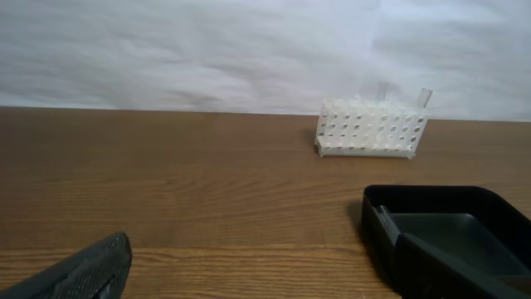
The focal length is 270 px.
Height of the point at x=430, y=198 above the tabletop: 1.1 in
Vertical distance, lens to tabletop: 9.9 in
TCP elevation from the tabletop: 6.7 in
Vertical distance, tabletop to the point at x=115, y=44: 5.6 in
